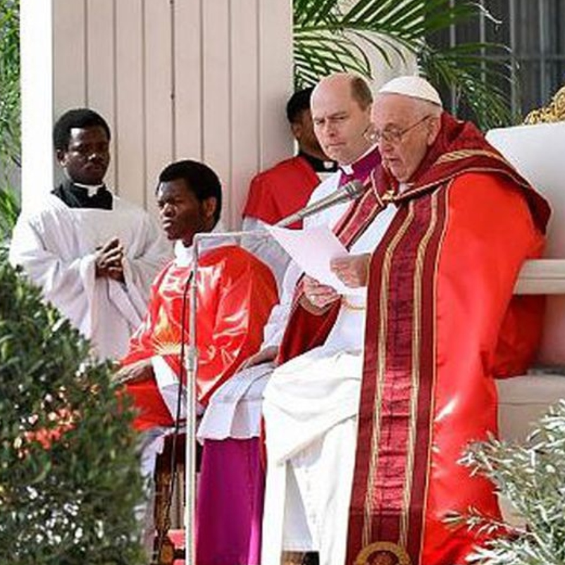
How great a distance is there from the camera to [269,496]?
46.7 ft

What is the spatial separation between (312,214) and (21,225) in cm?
271

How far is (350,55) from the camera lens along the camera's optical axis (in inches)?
793

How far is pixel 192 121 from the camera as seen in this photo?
18204 millimetres

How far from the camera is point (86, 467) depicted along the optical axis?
7.88 metres

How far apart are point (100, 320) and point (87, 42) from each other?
4.54 feet

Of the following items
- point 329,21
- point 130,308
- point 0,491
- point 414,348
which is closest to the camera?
point 0,491

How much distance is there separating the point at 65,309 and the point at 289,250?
2845 millimetres

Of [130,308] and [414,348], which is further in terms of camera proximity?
[130,308]

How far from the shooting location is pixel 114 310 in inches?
668

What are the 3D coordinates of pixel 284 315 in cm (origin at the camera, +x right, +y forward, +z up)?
(1, 1524, -10)

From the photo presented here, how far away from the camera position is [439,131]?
14505 millimetres

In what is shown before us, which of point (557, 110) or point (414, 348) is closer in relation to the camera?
point (414, 348)

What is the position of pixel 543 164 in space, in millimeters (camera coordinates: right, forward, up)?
(802, 14888, 362)

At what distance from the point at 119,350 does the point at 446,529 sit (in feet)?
12.5

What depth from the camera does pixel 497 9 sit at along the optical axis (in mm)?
30740

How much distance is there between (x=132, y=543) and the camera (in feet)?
26.4

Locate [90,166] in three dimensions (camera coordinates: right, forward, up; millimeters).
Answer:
(-673, 16995, 406)

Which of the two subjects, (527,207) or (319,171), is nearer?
(527,207)

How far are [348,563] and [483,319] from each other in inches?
31.5

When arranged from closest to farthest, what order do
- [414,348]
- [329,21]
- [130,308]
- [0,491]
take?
1. [0,491]
2. [414,348]
3. [130,308]
4. [329,21]

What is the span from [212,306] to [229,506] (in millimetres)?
838

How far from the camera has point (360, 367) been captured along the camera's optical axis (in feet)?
46.2
